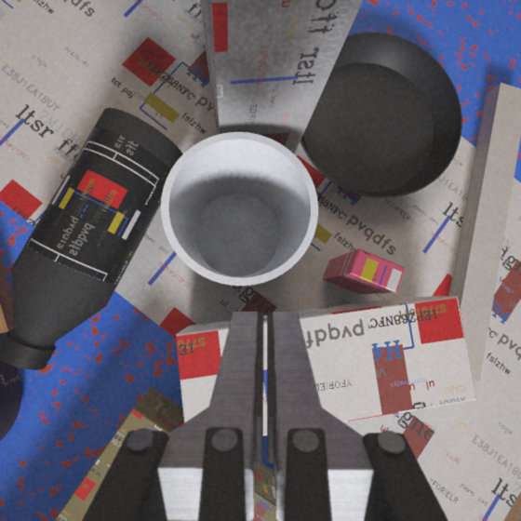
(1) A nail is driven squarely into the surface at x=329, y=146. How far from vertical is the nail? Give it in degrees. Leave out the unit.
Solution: 0
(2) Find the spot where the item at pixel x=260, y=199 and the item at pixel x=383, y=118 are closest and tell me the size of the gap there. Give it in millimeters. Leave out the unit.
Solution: 38
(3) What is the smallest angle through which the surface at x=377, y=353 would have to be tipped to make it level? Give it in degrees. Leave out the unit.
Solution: 0
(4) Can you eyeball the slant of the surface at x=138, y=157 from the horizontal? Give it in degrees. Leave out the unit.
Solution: 27
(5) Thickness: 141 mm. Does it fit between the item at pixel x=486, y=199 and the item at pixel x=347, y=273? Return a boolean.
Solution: False
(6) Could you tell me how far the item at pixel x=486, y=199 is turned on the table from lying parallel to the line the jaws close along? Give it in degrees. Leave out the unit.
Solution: 76
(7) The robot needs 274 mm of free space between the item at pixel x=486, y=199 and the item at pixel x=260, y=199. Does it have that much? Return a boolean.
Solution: False
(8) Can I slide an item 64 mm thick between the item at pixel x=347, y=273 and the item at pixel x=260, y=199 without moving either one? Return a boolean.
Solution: False
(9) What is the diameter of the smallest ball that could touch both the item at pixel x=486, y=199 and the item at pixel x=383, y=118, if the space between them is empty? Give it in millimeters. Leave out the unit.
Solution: 29
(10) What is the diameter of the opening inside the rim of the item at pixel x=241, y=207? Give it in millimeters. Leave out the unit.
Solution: 77
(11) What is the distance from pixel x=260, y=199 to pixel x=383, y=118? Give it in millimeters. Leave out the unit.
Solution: 129
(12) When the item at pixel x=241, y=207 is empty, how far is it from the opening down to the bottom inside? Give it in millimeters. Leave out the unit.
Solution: 83
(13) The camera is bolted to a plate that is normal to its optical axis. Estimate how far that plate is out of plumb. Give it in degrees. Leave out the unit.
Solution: 82
